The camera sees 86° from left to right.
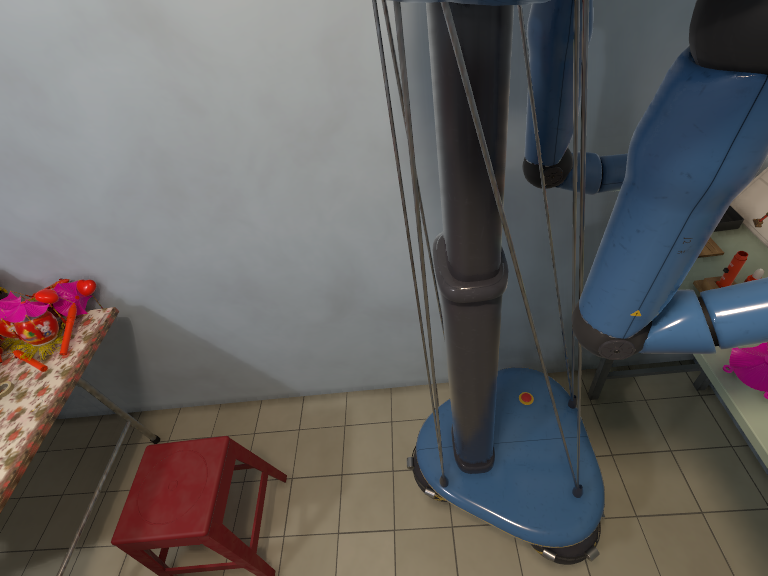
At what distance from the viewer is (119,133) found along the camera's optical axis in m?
0.984

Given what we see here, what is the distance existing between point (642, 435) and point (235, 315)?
1547 mm

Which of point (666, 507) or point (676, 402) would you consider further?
point (676, 402)

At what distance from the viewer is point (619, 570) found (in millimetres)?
1250

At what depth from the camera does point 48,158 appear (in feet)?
3.373

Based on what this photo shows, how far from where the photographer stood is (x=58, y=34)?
2.742ft

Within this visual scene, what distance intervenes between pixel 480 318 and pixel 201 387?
4.891ft

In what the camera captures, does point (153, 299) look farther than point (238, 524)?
No

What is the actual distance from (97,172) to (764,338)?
4.470 feet

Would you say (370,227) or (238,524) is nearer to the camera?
(370,227)

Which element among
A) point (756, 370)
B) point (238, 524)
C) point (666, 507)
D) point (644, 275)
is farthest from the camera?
point (238, 524)

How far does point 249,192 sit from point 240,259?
0.832 feet

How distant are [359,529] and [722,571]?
3.644 ft

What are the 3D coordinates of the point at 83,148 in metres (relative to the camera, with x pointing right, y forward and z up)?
(-0.741, 1.010, 0.344)

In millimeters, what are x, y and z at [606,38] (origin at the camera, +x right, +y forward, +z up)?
(461, 850, 517)

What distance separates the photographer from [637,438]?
1.505 m

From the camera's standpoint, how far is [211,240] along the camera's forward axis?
1.219m

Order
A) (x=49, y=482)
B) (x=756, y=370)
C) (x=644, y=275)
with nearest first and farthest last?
(x=644, y=275)
(x=756, y=370)
(x=49, y=482)

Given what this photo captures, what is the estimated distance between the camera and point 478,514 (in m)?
1.188

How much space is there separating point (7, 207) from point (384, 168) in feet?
3.430

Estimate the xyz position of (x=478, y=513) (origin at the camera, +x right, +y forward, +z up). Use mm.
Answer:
(274, 1187, -653)

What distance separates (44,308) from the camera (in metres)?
1.204

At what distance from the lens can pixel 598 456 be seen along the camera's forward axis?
1.484 meters
